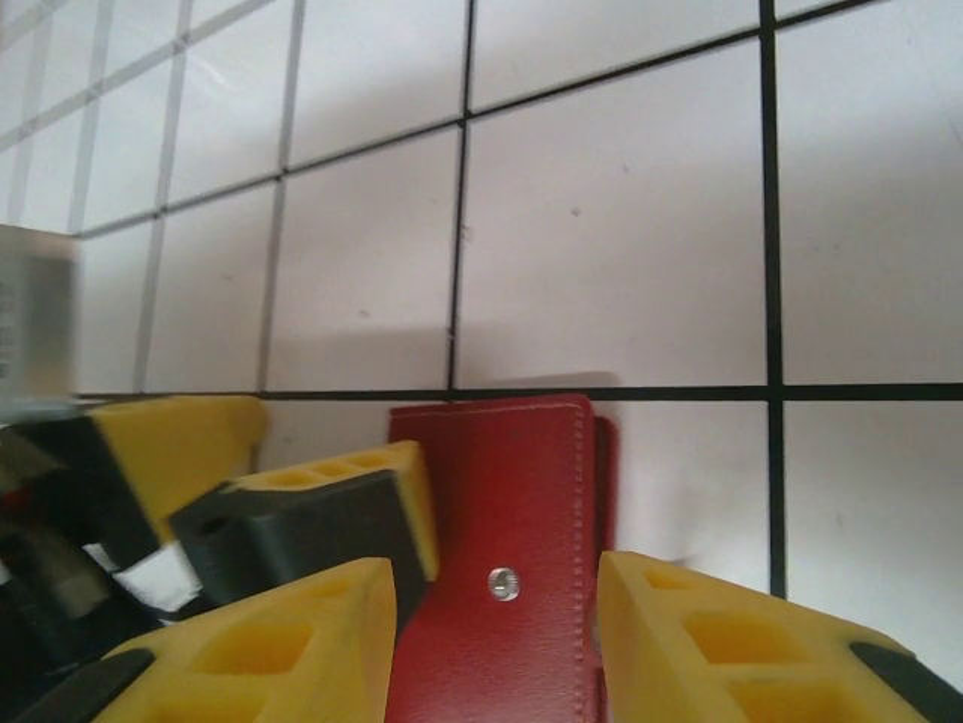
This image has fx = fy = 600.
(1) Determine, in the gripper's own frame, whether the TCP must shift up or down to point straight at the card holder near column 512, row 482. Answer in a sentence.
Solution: Move down.
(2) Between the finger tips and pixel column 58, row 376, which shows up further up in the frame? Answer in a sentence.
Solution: Pixel column 58, row 376 is further up in the frame.
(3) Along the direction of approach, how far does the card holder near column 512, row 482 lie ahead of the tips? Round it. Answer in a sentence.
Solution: It's 0.07m.
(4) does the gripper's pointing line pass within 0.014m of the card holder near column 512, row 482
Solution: No.
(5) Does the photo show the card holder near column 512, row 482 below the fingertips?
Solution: No.
